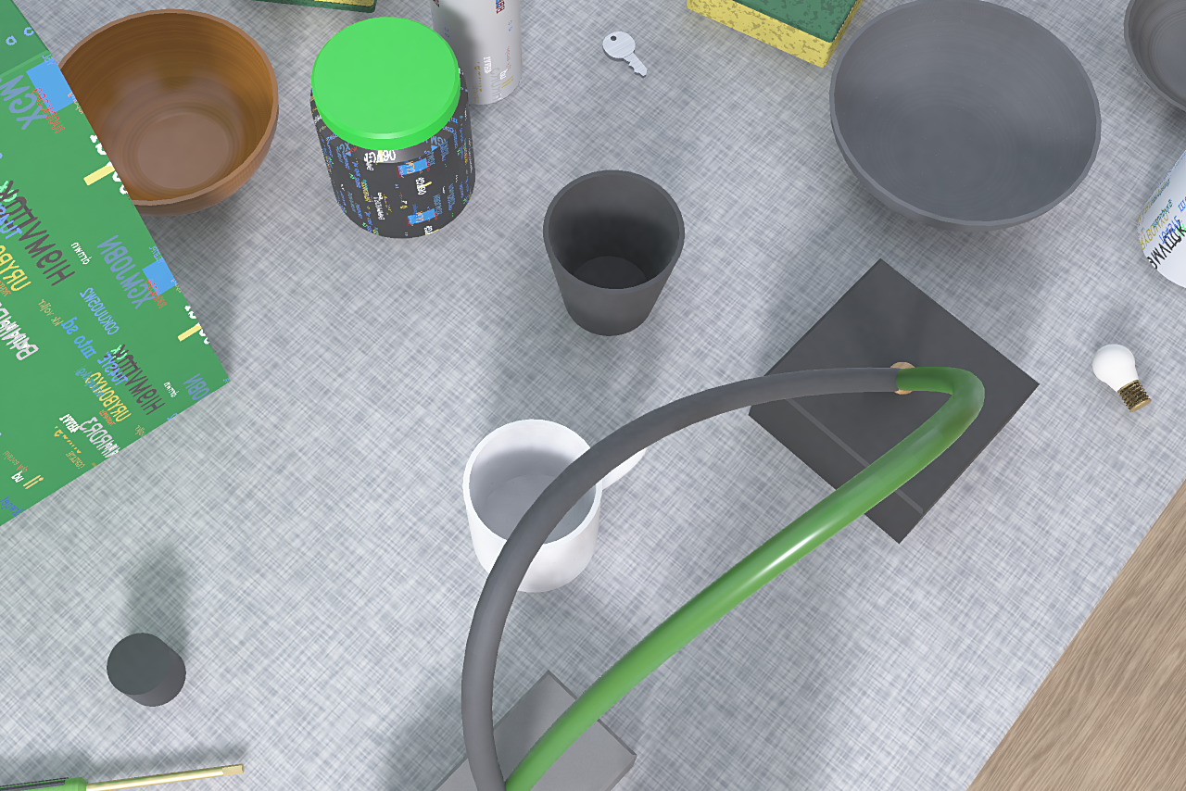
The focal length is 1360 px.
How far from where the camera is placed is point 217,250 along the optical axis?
0.820 meters

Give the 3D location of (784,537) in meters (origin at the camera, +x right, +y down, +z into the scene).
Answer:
(0.066, 0.049, 0.470)

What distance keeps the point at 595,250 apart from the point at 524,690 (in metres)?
0.262

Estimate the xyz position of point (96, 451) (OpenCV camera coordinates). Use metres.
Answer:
(-0.274, 0.031, 0.752)

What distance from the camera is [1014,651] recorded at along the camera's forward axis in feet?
2.418

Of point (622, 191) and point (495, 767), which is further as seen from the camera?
point (622, 191)

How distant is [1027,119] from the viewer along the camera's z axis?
858 mm

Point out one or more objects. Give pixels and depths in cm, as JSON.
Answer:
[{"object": "key", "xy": [624, 51], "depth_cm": 88.0}, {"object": "cylinder", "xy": [145, 670], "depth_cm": 68.8}]

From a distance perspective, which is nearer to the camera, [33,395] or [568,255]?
[33,395]

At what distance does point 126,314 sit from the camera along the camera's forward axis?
2.190ft

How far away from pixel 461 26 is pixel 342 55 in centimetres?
8.0

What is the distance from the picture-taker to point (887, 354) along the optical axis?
0.742 meters

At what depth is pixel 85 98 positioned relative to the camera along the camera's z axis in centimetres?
82.5

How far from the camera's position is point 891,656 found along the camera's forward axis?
2.409 ft

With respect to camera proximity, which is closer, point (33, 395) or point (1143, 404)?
point (33, 395)

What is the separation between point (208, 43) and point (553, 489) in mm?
449

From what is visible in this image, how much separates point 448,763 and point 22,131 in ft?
1.224

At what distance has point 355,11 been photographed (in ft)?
2.923
